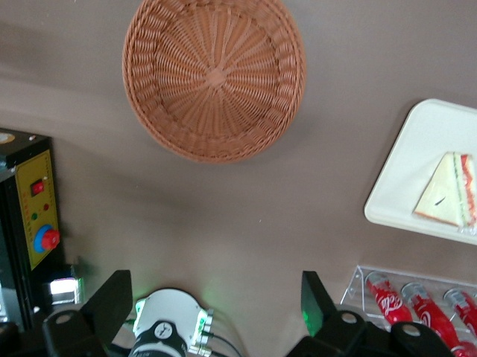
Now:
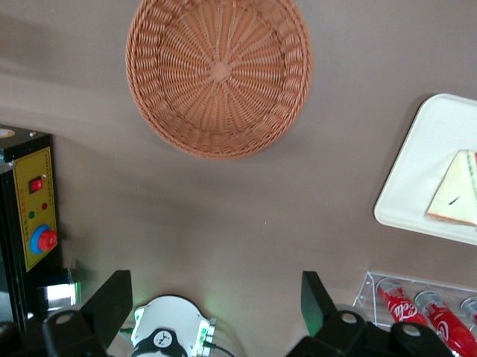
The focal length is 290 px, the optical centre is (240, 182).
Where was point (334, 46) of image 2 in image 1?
[327, 52]
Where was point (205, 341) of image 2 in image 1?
[203, 331]
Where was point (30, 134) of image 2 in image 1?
[30, 139]
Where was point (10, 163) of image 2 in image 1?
[12, 169]
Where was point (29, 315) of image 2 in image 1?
[35, 309]
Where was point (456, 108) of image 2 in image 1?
[444, 112]
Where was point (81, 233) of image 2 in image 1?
[82, 231]
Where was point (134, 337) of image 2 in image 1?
[136, 328]
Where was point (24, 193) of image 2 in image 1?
[27, 196]
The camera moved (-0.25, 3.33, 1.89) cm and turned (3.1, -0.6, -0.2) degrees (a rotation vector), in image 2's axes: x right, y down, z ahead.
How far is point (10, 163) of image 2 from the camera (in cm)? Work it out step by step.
In image 1: (12, 169)
Lens distortion: small
With the camera's turn undone = (12, 169) rotated by (-3.1, 0.6, 0.2) degrees = (17, 184)
Shift in y = 184 - 163 = 21 px
Pixels from centre = 184 - 182 = 2 px
Depth = (focal length * move down - pixels from centre * move ahead) / shift = (290 * 3.33 - 2 * 1.89) / 21 = (965.7 - 3.78) / 21 = 961.92 / 21 = 45.8 cm
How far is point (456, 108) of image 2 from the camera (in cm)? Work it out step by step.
In image 1: (444, 112)
Lens distortion: small
With the camera's turn undone = (444, 112) rotated by (-3.1, 0.6, 0.2) degrees = (446, 129)
Shift in y = 129 - 108 = 21 px
Pixels from centre = 129 - 182 = -53 px
Depth = (focal length * move down - pixels from centre * move ahead) / shift = (290 * 3.33 - (-53) * 1.89) / 21 = (965.7 - (-100.17)) / 21 = 1065.87 / 21 = 50.8 cm
